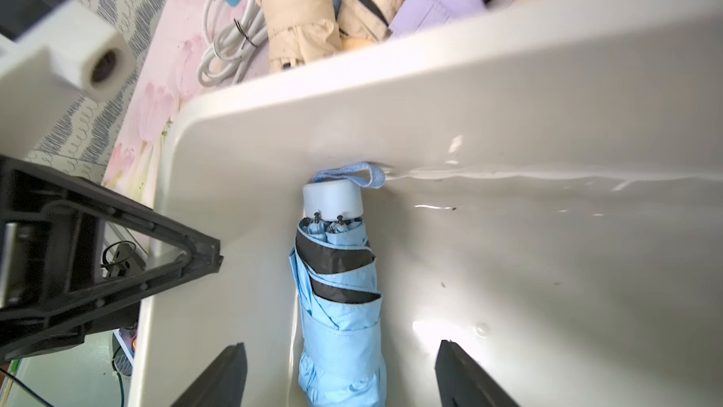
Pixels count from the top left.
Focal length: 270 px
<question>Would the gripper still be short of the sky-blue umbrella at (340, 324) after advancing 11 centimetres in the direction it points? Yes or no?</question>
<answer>no</answer>
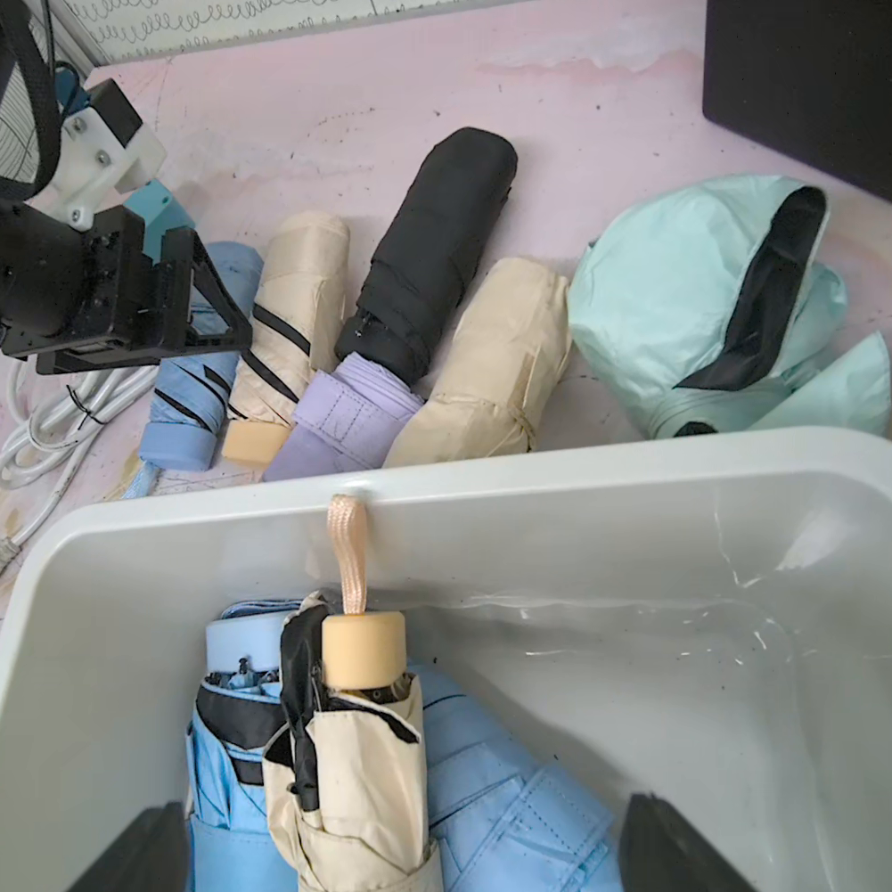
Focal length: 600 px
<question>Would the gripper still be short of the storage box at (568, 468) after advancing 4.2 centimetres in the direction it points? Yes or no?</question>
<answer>yes</answer>
